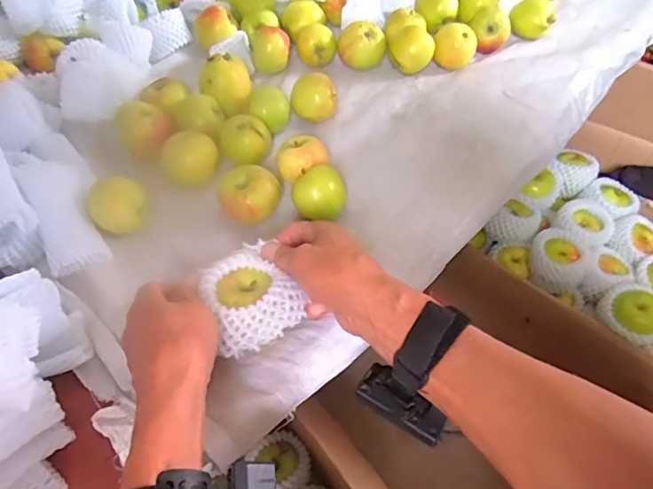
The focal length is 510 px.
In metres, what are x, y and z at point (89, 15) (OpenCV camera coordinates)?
(-0.347, -0.336, 0.743)

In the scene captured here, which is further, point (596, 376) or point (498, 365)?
point (596, 376)

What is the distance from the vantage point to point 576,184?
2.624 feet

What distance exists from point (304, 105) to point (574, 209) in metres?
0.44

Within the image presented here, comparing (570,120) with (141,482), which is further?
(570,120)

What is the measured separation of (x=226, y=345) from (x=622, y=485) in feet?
0.93

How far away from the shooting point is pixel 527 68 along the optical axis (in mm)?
732

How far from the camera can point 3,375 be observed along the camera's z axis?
34.1 cm

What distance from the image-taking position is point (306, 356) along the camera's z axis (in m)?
0.44

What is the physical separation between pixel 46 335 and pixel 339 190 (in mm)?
304

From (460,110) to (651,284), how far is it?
0.34 metres

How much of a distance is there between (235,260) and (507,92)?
47.4 centimetres

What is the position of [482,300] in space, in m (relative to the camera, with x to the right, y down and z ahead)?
(0.224, 0.081, 0.730)

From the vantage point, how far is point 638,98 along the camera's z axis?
3.509 ft

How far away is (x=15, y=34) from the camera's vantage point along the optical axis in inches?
28.14

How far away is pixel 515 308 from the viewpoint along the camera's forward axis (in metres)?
0.71

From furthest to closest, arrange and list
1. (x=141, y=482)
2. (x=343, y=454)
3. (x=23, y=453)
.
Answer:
1. (x=343, y=454)
2. (x=23, y=453)
3. (x=141, y=482)

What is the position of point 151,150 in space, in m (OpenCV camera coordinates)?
(-0.206, -0.111, 0.598)

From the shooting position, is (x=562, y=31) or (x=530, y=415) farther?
(x=562, y=31)

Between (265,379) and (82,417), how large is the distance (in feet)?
0.49

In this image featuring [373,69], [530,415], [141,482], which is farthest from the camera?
[373,69]

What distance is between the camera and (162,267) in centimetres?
51.7

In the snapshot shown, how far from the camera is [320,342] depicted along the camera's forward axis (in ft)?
1.47
